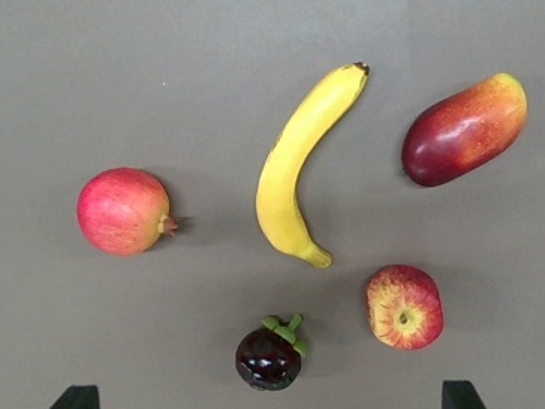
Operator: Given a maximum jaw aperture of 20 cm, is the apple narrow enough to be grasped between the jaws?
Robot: Yes
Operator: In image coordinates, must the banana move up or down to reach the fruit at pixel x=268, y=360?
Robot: down
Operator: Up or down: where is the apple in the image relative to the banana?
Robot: down
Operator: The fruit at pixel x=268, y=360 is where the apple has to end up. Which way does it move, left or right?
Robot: left
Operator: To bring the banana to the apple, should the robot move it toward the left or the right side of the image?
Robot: right
